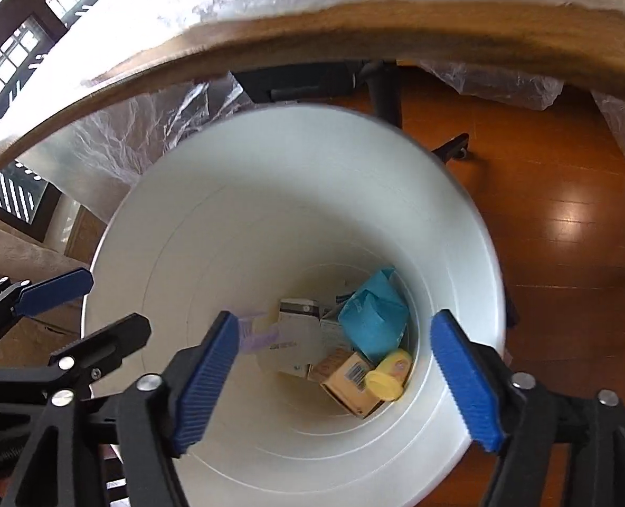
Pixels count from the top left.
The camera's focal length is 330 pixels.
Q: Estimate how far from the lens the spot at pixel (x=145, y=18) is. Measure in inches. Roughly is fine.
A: 6 in
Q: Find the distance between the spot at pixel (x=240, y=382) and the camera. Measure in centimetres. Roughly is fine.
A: 32 cm
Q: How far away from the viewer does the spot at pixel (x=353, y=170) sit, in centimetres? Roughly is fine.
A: 22 cm
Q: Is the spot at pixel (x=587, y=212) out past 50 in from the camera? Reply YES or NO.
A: NO
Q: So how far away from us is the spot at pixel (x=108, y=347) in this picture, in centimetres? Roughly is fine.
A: 11 cm
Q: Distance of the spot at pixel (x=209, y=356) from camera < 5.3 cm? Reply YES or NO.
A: NO
